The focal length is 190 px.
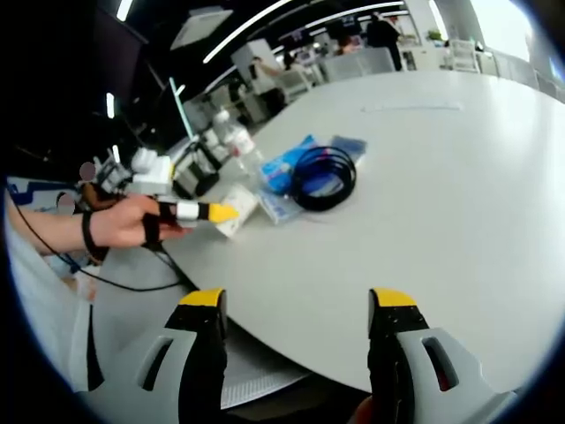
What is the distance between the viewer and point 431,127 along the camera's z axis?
0.28 meters

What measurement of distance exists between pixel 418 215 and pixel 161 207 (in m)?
0.35

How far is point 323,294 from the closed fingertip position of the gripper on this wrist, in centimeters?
7.2

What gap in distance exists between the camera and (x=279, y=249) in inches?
10.13

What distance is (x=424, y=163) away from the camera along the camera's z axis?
237 mm

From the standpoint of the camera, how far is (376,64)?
30.25 inches

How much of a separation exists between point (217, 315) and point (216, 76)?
17.585 ft

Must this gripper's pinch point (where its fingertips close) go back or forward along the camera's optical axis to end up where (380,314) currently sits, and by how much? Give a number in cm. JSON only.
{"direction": "back", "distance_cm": 5.5}

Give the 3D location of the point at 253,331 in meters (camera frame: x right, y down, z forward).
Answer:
(-0.044, 0.146, 0.182)

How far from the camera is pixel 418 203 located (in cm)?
20.0

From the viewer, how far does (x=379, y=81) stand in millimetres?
629

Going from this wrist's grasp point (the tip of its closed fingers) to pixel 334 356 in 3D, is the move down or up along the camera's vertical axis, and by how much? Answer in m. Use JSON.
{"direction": "down", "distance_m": 0.084}

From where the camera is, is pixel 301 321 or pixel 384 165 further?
pixel 384 165

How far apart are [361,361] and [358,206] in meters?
0.19

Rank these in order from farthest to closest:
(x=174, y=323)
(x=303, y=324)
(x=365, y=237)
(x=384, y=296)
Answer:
1. (x=365, y=237)
2. (x=303, y=324)
3. (x=384, y=296)
4. (x=174, y=323)

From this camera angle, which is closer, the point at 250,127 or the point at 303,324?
the point at 303,324

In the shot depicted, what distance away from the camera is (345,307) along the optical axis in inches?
6.40

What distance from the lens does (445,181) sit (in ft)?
0.65

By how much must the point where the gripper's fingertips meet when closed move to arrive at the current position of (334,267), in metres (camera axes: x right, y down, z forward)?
(0.037, 0.013, 0.074)

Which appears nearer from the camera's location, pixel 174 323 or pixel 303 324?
pixel 174 323

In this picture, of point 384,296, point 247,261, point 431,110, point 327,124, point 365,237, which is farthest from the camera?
point 327,124

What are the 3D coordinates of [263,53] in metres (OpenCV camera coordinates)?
(-0.605, -3.363, 3.039)

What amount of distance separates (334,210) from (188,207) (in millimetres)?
210

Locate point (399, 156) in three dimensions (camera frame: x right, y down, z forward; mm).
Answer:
(184, -86, 273)

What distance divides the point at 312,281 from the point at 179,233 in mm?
237

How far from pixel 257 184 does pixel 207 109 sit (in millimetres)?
5129

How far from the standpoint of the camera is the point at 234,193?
306mm
